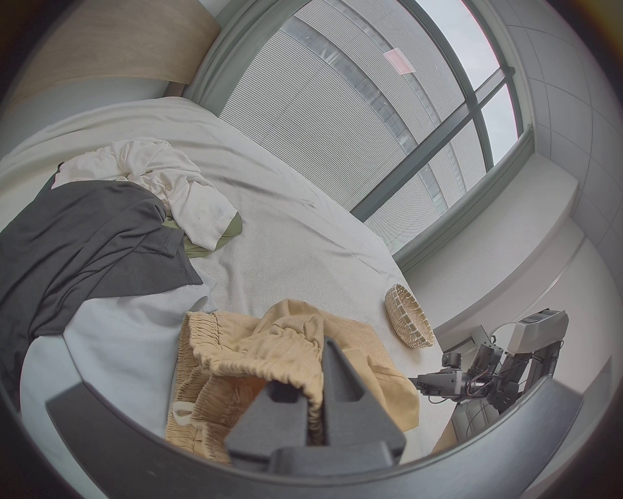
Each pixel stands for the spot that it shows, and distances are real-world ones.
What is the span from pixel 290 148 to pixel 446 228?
1740 millimetres

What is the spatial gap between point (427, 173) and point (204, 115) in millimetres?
1683

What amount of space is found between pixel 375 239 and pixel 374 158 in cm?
67.5

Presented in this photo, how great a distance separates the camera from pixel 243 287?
26.1 cm

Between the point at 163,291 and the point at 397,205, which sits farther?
the point at 397,205

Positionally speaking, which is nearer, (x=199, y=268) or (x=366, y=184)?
(x=199, y=268)

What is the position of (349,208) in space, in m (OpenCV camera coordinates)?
(0.366, -0.379, 1.502)

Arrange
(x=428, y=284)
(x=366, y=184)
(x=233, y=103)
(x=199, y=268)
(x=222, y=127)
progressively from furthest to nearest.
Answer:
(x=428, y=284) > (x=366, y=184) > (x=233, y=103) > (x=222, y=127) > (x=199, y=268)

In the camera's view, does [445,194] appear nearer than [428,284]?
Yes

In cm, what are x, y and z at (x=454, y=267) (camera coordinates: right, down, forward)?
(159.4, 19.2, 150.1)

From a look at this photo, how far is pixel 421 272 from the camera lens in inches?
69.76

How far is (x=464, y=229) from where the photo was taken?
59.91 inches

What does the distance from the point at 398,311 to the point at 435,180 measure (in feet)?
4.747

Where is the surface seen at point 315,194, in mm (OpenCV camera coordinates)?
(34, -334, 977)

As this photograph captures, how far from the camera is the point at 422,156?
43.76 inches

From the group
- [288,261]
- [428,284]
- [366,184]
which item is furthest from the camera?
[428,284]

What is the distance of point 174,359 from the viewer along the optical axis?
12.7 centimetres

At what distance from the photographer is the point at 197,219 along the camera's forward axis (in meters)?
0.242

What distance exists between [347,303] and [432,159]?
4.896 feet

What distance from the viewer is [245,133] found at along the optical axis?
3.055 ft

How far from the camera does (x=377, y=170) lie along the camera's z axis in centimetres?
128.6

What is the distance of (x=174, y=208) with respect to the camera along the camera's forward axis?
216 millimetres

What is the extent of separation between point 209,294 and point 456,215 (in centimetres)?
210.1
